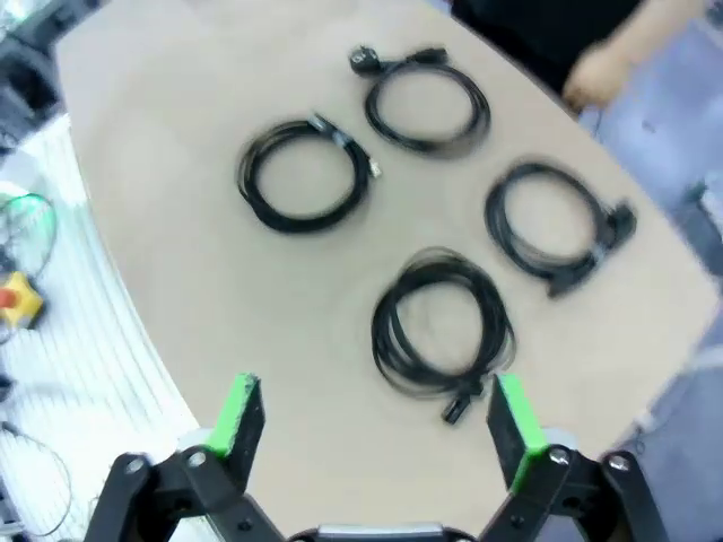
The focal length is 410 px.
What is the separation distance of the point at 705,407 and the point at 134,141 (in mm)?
1904

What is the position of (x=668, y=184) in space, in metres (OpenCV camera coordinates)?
(1.331, -0.405, 1.400)

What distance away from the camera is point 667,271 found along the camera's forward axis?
1.346 ft

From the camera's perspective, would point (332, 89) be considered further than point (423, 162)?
Yes

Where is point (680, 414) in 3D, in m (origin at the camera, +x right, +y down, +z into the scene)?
(1.182, 0.513, 1.130)

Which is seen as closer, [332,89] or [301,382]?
[301,382]

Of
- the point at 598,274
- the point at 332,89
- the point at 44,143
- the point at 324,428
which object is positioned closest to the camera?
the point at 324,428

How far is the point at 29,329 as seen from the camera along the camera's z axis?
1.933ft

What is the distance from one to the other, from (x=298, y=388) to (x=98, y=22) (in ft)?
2.83

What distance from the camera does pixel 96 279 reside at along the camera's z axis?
23.84 inches

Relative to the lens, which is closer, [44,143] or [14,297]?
[14,297]

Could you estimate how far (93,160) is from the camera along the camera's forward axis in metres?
0.50

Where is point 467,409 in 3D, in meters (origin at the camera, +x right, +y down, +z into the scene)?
(0.103, 0.131, 0.384)

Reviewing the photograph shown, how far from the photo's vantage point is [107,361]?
1.848 feet

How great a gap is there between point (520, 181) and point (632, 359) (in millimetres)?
247

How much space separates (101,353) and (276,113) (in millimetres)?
469

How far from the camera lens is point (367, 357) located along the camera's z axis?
404 millimetres

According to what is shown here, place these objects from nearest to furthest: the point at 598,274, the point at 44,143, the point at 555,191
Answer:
the point at 598,274 → the point at 555,191 → the point at 44,143

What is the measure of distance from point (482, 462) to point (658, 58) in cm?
245.0

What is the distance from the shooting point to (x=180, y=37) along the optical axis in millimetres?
567

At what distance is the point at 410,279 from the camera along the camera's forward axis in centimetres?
41.7

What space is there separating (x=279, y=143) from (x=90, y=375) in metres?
0.48

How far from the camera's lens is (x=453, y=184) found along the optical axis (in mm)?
454
